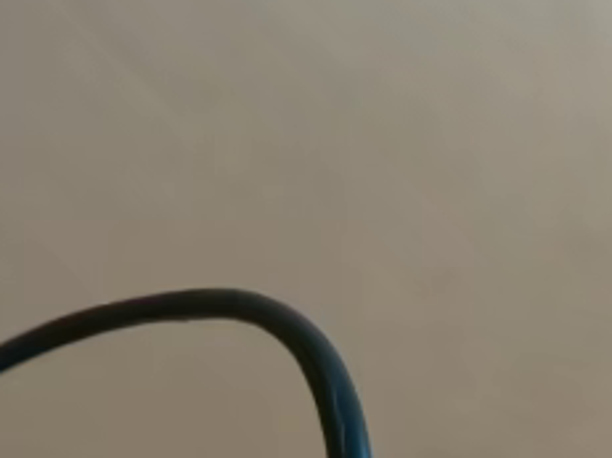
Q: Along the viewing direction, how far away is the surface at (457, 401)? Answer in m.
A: 0.428 m
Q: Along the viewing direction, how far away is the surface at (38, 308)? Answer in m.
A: 0.337 m
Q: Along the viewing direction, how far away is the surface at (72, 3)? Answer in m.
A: 0.280 m
